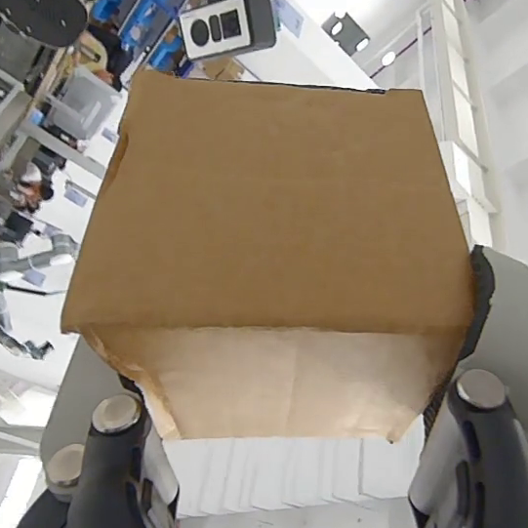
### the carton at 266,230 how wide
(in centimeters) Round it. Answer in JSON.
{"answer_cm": 8}

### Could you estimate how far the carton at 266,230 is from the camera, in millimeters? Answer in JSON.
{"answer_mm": 99}

